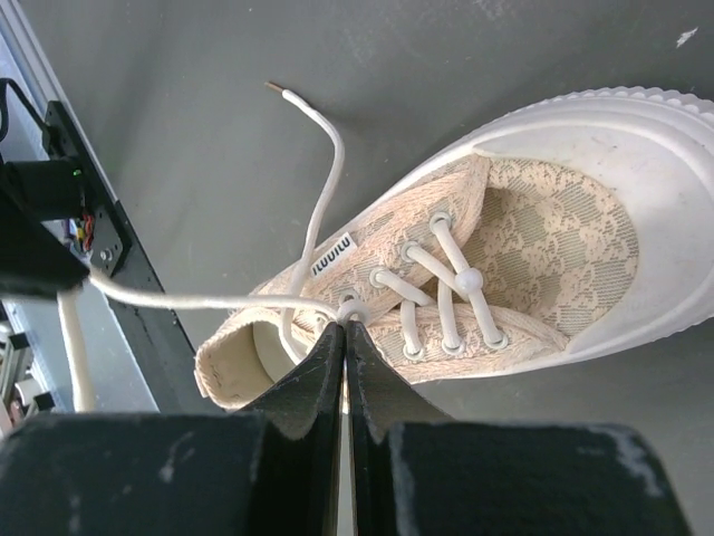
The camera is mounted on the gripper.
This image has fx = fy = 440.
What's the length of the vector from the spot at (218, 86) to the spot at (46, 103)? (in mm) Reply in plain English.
Approximately 343 mm.

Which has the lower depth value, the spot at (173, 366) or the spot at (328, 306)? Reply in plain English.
The spot at (328, 306) is nearer the lens.

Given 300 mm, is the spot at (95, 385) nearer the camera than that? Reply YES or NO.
NO

